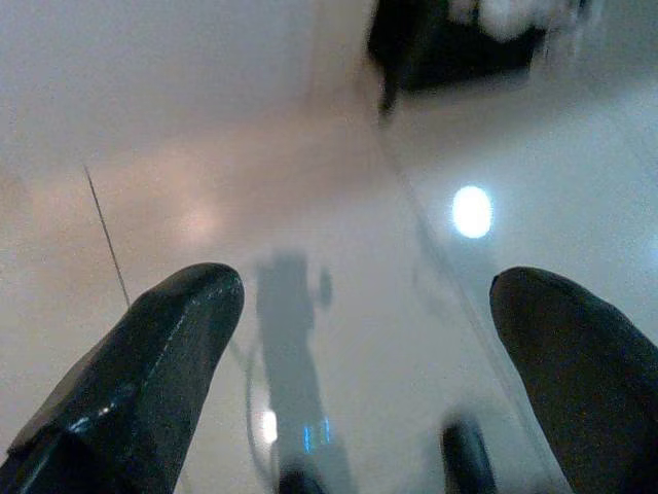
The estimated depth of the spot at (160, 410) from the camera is 0.06 meters.
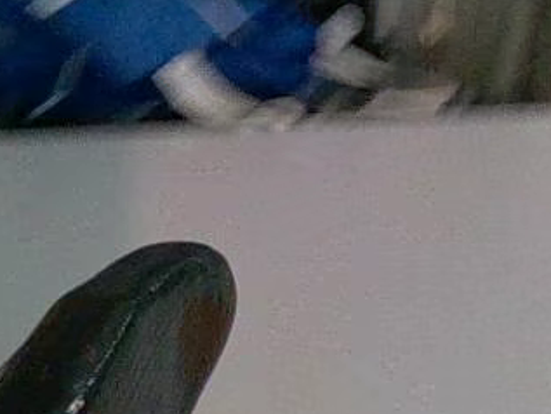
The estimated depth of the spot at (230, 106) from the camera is 0.80 meters.
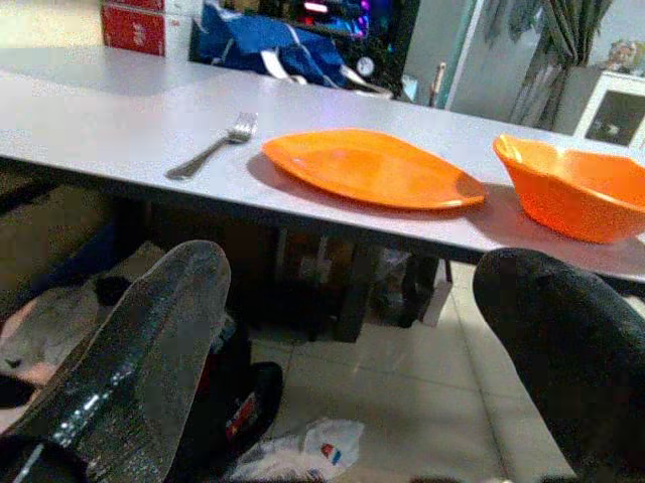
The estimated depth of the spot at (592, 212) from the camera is 0.33 meters.
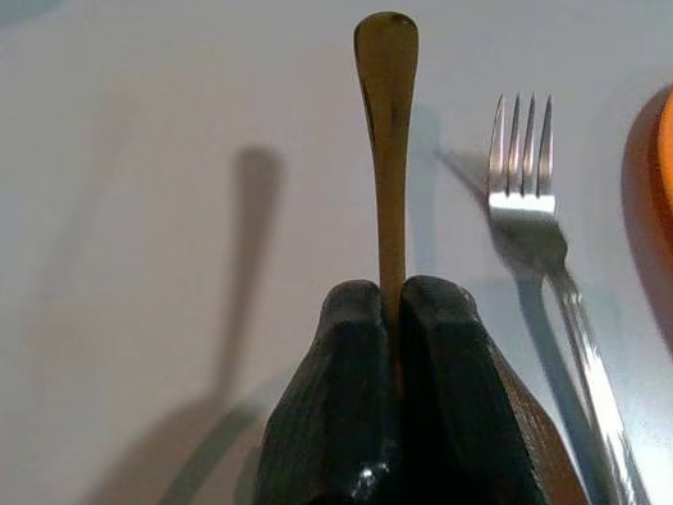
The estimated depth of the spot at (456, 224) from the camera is 0.18 meters.
